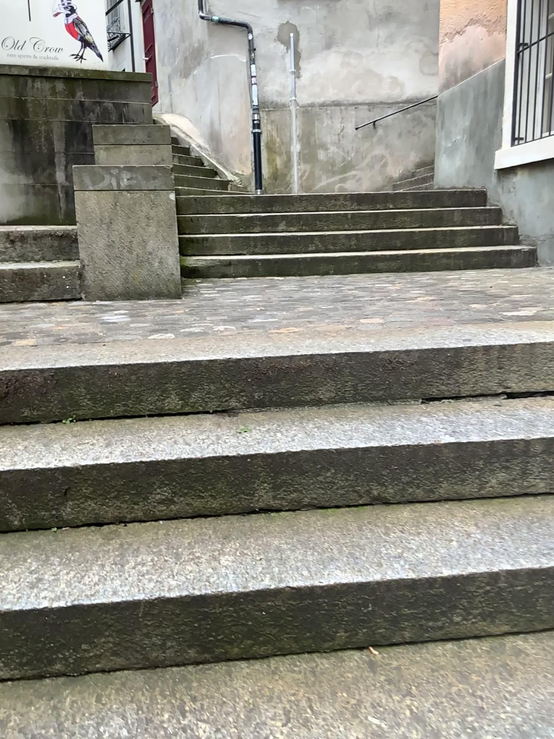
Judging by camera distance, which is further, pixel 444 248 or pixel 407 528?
pixel 444 248

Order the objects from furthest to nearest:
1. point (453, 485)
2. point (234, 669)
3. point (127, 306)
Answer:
point (127, 306) → point (453, 485) → point (234, 669)

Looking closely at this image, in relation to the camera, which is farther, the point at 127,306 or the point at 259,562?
the point at 127,306

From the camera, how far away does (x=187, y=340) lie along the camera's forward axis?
1983 millimetres

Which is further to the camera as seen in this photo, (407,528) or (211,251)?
(211,251)

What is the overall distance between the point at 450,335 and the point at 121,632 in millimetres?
1297

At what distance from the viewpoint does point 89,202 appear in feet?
10.1

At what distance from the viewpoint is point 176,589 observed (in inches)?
49.9

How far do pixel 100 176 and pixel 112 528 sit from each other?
210 cm

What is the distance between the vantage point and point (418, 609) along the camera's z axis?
4.30ft

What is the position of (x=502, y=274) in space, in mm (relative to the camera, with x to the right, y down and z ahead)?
(1375, -529, 3752)

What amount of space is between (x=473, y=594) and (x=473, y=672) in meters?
0.15

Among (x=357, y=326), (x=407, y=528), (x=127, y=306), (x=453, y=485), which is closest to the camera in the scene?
(x=407, y=528)

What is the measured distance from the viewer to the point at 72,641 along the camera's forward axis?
48.9 inches

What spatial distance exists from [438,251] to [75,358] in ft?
11.1

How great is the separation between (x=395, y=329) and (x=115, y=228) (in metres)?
1.67

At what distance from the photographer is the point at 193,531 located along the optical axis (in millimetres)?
1486

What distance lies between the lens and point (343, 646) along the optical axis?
1.32m

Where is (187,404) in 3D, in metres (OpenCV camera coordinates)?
(-0.26, 0.12, 1.79)

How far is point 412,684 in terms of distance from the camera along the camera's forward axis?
3.98 ft

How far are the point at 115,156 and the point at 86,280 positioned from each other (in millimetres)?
720

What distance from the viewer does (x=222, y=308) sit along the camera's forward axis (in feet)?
8.79

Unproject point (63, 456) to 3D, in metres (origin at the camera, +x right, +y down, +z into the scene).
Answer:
(-0.53, 0.23, 1.53)
